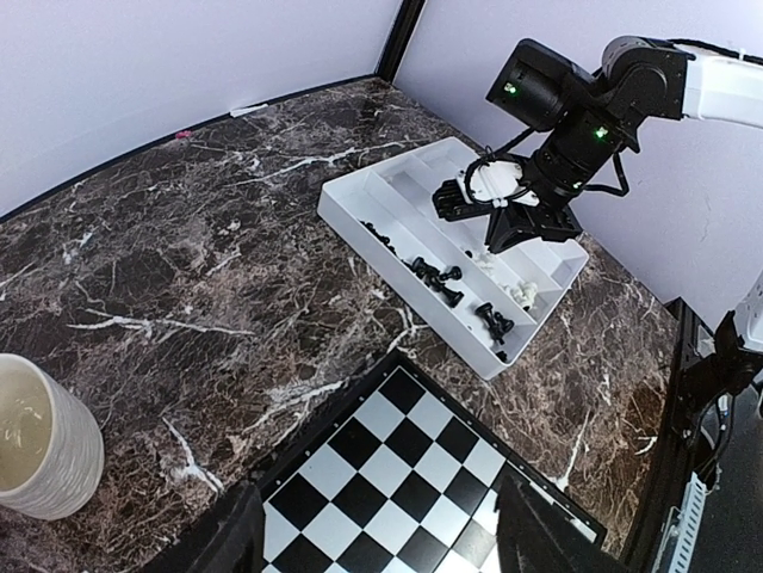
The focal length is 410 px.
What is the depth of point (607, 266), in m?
0.575
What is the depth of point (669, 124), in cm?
49.0
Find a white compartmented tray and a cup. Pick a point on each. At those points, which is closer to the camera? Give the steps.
White compartmented tray: at (388, 193), depth ≈ 46.3 cm
Cup: at (51, 441), depth ≈ 16.8 cm
Comparison: 16.8 < 46.3
Closer to the camera: cup
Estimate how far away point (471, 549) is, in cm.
26.8
